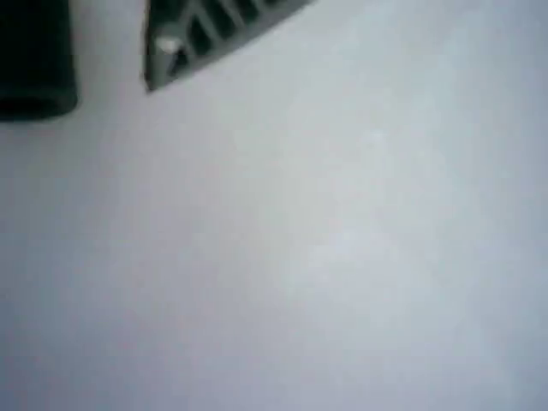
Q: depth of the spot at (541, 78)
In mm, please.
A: 162 millimeters.
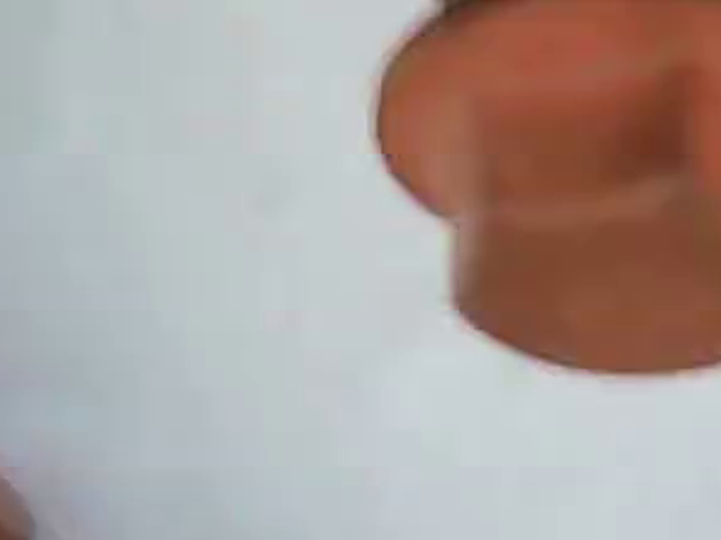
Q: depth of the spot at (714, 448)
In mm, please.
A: 228 millimeters.
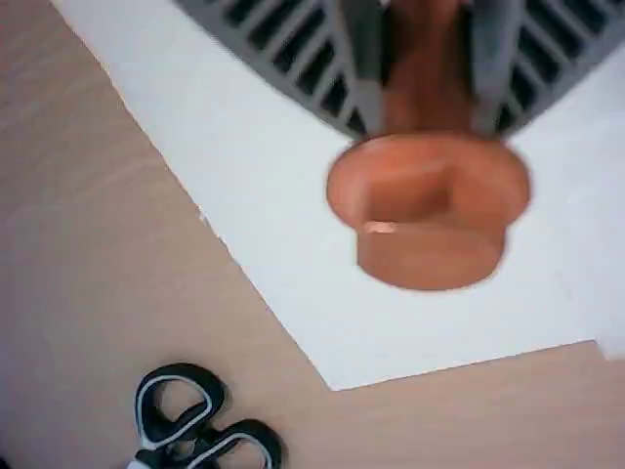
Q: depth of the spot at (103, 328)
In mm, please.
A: 239 millimeters.
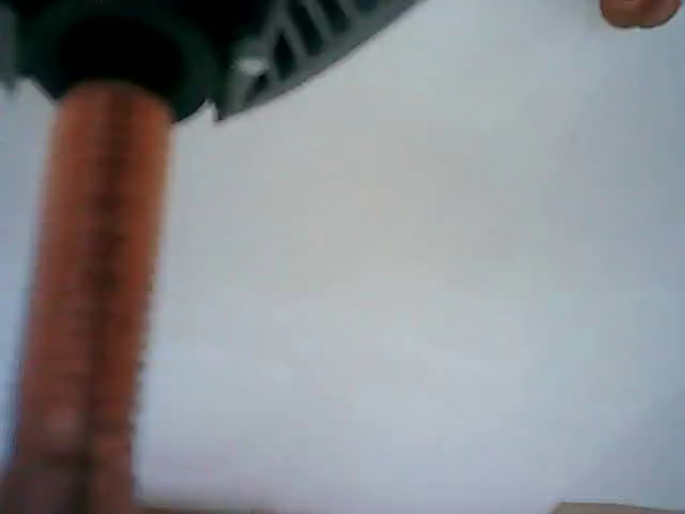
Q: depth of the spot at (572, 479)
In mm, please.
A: 177 millimeters.
